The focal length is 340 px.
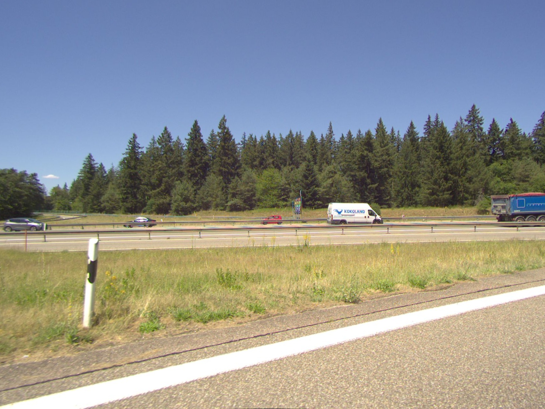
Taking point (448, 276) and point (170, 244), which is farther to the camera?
point (170, 244)

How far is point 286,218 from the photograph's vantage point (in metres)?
46.8

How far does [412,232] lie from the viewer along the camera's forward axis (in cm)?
2648

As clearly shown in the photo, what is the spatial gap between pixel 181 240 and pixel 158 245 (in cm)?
229

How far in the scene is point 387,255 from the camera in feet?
32.5

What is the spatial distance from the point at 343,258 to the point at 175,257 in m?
5.77

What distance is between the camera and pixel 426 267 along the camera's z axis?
7973 mm

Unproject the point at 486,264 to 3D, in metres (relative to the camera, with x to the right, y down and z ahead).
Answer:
(5.62, 1.53, 8.76)

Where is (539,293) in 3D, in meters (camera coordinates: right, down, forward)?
(4.69, 1.51, 5.88)

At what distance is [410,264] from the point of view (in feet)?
26.9

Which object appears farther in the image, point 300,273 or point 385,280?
point 300,273

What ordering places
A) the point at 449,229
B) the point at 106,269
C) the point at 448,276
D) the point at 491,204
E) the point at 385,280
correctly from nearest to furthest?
1. the point at 385,280
2. the point at 448,276
3. the point at 106,269
4. the point at 449,229
5. the point at 491,204

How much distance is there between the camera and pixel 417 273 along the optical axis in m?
7.55

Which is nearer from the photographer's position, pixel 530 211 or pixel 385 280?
pixel 385 280

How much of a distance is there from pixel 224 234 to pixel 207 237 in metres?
4.25

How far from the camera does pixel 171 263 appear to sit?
940 centimetres

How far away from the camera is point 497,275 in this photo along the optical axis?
7438 millimetres

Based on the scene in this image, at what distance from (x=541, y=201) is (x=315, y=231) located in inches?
985

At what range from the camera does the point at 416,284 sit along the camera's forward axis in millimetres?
6417

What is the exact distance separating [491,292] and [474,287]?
17.3 inches

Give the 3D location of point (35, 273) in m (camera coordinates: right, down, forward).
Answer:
(-5.54, 1.55, 7.84)

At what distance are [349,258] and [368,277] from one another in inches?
84.0

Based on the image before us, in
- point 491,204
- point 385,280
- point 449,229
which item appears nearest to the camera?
point 385,280
